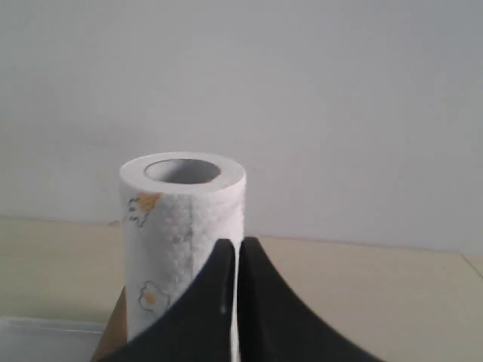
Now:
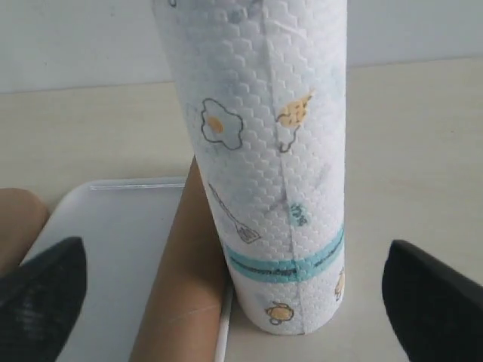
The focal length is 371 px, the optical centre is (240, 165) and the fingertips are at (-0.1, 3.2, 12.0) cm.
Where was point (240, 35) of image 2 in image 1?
[177, 250]
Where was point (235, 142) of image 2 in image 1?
[161, 312]
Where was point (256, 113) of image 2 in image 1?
[180, 295]
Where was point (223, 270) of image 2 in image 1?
out of view
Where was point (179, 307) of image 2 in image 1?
out of view
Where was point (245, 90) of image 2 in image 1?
[175, 280]
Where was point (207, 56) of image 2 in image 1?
[154, 257]
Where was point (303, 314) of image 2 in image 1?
out of view
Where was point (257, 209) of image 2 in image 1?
out of view
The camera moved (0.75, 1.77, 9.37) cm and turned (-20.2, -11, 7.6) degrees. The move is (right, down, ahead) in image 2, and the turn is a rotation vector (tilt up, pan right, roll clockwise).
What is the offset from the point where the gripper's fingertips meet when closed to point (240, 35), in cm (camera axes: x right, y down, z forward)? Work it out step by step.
Match in image 1: (177, 250)
Lens distortion: small
With the camera's turn undone = (177, 250) rotated by (20.2, 11, -7.6) degrees = (253, 120)
Disparity in y = 120 - 35 = 85 px
Pixels from centre = 120 - 165 = -45 px
Depth = (focal length · move down - pixels from centre · move ahead) / disparity = (371 · 1.77 - (-45) · 9.37) / 85 = (656.67 - (-421.65)) / 85 = 1078.32 / 85 = 12.7 cm
Right of the camera = (x - centre x) · depth / focal length = (240 - 240) · 12.7 / 371 = 0.0 cm
Down from the camera = (y - centre y) · depth / focal length = (35 - 165) · 12.7 / 371 = -4.5 cm
From the fingertips = (right, down, depth) - fingertips = (0.0, -4.5, 12.7) - (-0.1, 3.2, 12.0) = (0.1, -7.7, 0.7) cm
Between the fingers? no
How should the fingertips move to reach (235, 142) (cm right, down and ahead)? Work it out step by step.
Match in image 1: (161, 312)
Lens distortion: small
With the camera's turn undone = (161, 312) rotated by (20.2, 11, -7.6) degrees = (247, 177)
Disparity in y = 177 - 142 = 35 px
Pixels from centre = 177 - 165 = 12 px
Depth = (focal length · move down - pixels from centre · move ahead) / disparity = (371 · 1.77 - 12 · 9.37) / 35 = (656.67 - 112.44) / 35 = 544.23 / 35 = 15.5 cm
Right of the camera = (x - centre x) · depth / focal length = (235 - 240) · 15.5 / 371 = -0.2 cm
Down from the camera = (y - centre y) · depth / focal length = (142 - 165) · 15.5 / 371 = -1.0 cm
From the fingertips = (right, down, depth) - fingertips = (-0.2, -1.0, 15.5) - (-0.1, 3.2, 12.0) = (-0.1, -4.2, 3.5) cm
Between the fingers? no
